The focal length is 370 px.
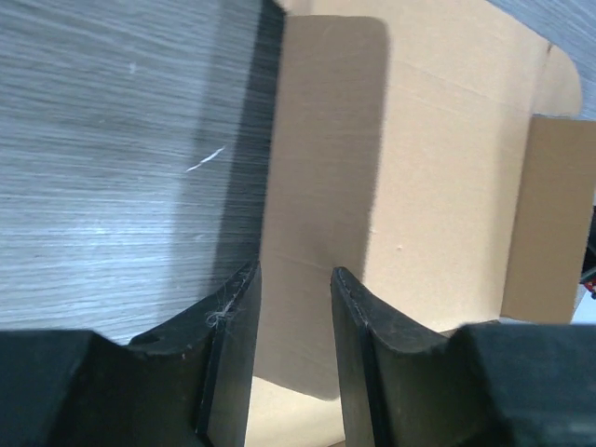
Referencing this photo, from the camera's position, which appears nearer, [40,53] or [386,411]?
[386,411]

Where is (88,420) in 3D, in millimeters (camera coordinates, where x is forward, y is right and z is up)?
(37, -21, -20)

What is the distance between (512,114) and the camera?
26.1 centimetres

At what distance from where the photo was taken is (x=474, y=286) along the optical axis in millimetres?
278

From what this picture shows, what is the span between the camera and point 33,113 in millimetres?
155

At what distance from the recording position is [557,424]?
3.0 cm

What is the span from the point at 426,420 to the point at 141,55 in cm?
18.1

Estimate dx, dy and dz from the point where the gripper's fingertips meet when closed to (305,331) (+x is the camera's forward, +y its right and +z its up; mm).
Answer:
(37, 6, -38)

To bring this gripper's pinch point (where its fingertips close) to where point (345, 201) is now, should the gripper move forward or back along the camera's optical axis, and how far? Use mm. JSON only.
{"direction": "forward", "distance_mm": 25}

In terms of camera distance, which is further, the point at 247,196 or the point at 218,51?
the point at 247,196

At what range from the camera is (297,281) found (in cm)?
18.8

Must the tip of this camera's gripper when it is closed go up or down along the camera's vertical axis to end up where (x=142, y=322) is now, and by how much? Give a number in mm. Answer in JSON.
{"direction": "down", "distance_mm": 42}

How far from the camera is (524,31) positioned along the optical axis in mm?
248

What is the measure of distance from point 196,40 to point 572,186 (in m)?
0.282

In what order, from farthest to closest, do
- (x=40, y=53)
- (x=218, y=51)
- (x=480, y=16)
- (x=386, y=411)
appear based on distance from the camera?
(x=480, y=16)
(x=218, y=51)
(x=40, y=53)
(x=386, y=411)

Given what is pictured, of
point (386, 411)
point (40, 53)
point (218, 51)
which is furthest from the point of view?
point (218, 51)

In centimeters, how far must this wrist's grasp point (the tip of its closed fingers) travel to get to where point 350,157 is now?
6.1

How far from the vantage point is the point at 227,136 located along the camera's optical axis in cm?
20.2

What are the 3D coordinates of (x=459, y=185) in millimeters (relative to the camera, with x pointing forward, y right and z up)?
(242, 107, 26)

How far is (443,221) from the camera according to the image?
9.42 inches

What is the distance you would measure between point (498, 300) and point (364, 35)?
0.246m

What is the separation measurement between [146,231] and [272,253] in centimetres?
7.0

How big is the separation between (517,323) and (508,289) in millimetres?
312

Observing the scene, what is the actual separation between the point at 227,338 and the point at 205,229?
13.9 centimetres

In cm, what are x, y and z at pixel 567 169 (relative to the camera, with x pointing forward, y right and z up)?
(27.3, 20.4, 4.3)

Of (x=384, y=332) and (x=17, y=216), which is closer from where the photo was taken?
(x=384, y=332)

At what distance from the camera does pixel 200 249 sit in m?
0.220
